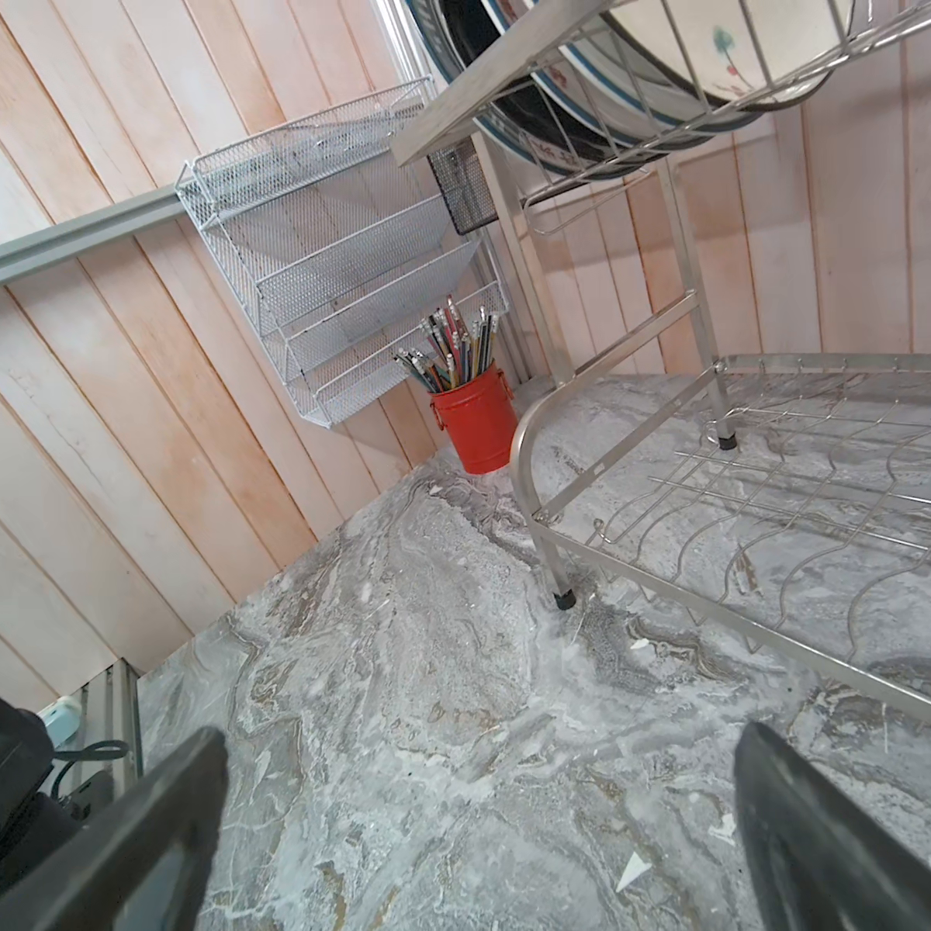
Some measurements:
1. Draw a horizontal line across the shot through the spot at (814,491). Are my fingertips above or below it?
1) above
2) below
2
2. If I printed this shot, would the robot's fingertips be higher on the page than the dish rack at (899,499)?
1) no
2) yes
1
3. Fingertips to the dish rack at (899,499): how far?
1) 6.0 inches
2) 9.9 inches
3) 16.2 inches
3
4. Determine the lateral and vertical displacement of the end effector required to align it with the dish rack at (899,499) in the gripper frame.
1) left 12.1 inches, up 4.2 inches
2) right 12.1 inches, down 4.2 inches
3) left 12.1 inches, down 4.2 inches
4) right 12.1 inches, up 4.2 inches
2
